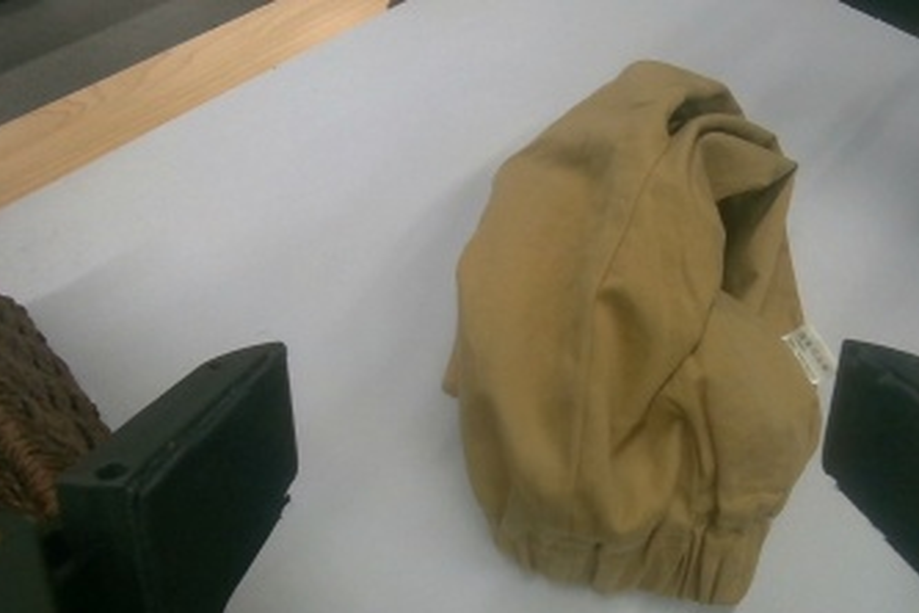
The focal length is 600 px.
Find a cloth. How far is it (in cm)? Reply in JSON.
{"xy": [641, 418], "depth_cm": 20.5}
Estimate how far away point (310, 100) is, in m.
0.397
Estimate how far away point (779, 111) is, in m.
0.425
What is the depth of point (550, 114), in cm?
40.6
